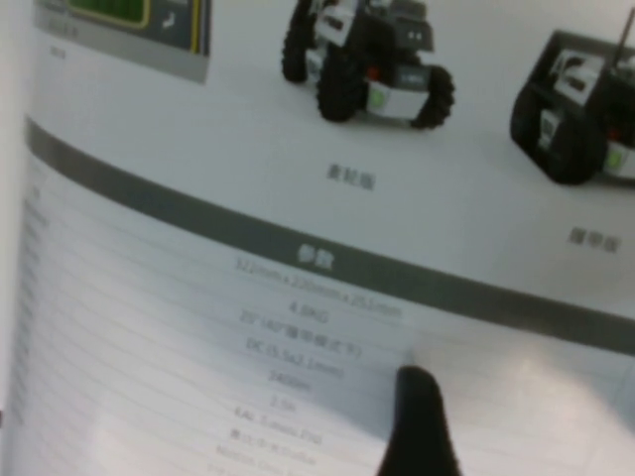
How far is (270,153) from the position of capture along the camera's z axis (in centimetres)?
13.4

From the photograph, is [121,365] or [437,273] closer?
[437,273]

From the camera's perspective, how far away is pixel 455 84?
0.119m

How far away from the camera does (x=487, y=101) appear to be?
118 mm

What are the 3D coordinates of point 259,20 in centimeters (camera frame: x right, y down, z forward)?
(-1.2, -4.9, 12.8)

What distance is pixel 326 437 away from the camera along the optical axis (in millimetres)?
147

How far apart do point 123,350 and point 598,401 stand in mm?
116

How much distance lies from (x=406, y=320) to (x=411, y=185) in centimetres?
3.0

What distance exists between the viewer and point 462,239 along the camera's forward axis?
126mm

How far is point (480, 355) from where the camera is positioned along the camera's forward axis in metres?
0.131

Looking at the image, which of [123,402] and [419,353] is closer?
[419,353]

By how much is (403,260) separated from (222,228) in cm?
4.4

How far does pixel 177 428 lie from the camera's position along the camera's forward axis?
0.161 m

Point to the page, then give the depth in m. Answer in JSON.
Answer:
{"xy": [299, 198], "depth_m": 0.135}

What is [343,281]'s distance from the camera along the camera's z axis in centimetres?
13.6

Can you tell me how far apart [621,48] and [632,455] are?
0.272 feet

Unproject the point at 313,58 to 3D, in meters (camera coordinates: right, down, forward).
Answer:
(0.000, -0.040, 0.125)
